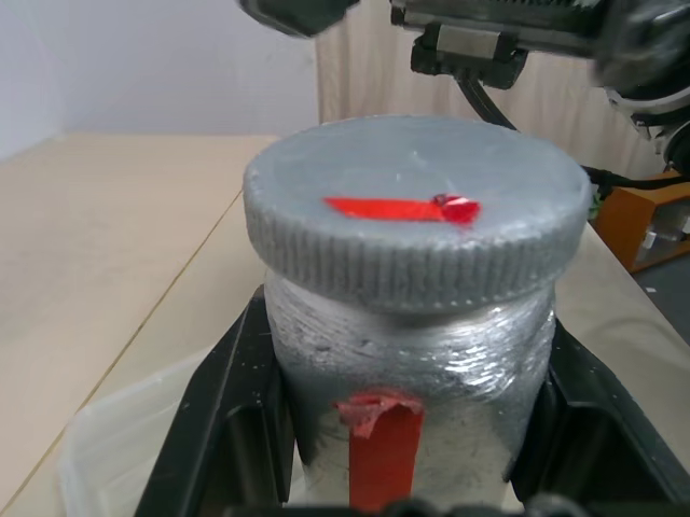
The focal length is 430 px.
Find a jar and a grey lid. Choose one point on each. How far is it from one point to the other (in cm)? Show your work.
Jar: at (432, 311), depth ≈ 5.1 cm
Grey lid: at (377, 264), depth ≈ 5.0 cm
Difference across the image ≈ 0.9 cm
Depth difference = 5.1 − 5.0 = 0.1 cm
Distance = √(difference across the image² + depth difference²) = √(0.9² + 0.1²) = 0.9 cm
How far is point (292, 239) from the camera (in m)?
0.05
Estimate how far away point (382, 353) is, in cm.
5.5
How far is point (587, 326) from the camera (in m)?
0.29
